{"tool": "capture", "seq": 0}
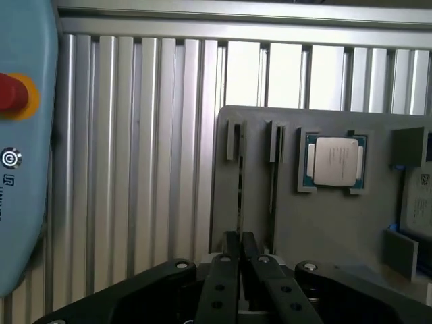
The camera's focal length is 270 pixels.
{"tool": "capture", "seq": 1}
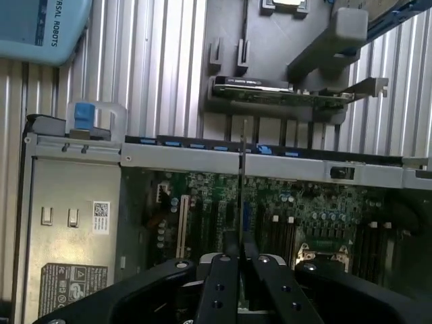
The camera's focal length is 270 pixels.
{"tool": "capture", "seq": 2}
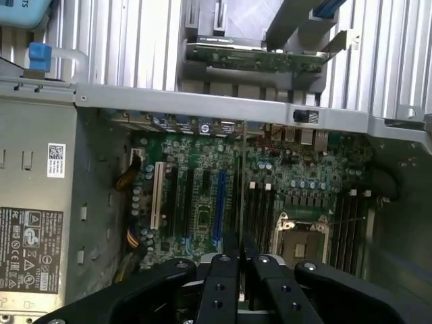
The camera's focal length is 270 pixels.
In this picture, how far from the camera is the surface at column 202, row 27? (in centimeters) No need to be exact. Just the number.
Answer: 35
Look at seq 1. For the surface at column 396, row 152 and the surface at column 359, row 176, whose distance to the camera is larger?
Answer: surface at column 396, row 152
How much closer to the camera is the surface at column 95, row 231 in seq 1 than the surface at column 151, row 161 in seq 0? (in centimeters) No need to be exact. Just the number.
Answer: 5
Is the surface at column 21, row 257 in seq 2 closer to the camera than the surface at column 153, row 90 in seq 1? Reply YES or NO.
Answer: YES.
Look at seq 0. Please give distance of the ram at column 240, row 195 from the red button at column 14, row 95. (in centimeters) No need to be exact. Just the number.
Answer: 20
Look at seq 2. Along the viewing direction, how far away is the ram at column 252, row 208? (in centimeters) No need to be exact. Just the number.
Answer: 35
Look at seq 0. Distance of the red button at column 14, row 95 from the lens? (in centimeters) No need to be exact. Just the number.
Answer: 19
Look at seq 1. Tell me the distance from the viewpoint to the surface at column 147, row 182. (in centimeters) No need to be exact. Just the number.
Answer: 31
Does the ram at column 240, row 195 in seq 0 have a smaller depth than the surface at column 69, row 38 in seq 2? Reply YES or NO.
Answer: YES.
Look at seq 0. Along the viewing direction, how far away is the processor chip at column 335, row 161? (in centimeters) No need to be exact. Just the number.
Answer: 23
